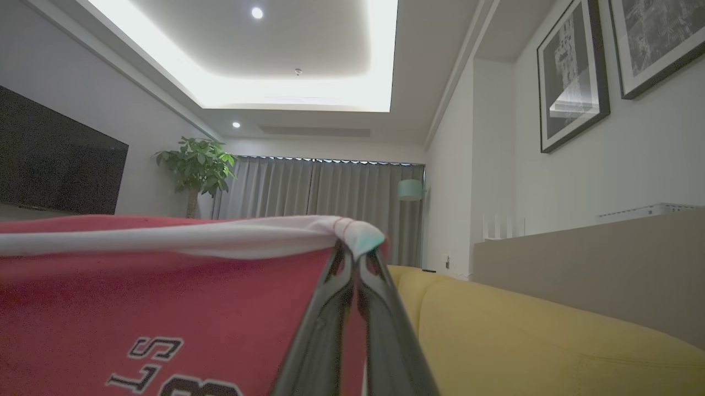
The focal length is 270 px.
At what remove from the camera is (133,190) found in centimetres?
258.8

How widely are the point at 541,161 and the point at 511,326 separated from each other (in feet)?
4.03

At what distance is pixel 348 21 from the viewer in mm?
1987

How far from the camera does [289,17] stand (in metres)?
2.00

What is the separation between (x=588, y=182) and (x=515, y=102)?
941mm

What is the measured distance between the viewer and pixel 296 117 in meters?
3.28

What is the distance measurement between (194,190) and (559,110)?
11.260 feet

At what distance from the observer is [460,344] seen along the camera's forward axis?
2.469 ft

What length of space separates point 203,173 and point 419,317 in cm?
281.6

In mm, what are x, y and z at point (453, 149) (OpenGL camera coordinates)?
(844, 592, -2280)

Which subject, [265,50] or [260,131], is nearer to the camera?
[265,50]

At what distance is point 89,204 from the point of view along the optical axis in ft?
6.96

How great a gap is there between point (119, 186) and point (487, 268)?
9.842ft

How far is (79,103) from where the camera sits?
204.0 cm

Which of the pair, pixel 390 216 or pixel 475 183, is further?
pixel 390 216

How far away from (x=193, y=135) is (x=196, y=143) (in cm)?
48.1

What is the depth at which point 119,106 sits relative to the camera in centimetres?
238.5

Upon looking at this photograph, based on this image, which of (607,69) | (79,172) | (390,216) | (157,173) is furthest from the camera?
(390,216)

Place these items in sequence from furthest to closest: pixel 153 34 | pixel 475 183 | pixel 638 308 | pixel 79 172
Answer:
pixel 153 34
pixel 79 172
pixel 475 183
pixel 638 308

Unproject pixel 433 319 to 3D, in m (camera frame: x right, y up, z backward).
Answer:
(0.329, -0.407, -1.099)

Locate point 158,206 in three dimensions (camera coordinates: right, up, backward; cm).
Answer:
(-210.7, 14.6, -291.2)

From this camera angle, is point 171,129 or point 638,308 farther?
point 171,129

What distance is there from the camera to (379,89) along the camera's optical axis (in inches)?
108.75
